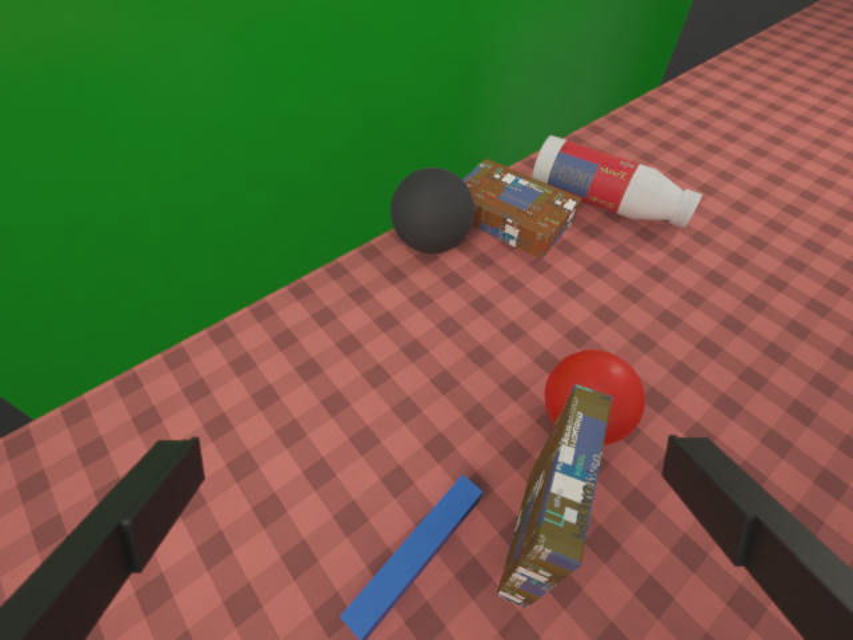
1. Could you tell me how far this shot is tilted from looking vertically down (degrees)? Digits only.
38
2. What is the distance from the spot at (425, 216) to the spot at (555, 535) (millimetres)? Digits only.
242
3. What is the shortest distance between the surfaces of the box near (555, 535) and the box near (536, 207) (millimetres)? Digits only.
181
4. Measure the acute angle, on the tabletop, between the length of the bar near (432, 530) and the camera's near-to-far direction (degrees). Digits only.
41
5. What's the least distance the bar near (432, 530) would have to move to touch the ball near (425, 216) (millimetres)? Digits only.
173
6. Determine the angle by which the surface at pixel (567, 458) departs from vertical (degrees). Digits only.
89
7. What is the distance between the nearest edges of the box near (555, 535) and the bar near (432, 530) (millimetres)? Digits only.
23
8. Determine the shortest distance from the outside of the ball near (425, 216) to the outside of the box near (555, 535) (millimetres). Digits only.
173
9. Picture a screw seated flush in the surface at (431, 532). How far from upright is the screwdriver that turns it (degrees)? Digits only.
0
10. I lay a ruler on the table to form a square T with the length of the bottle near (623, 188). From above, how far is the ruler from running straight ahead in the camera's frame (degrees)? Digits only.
32
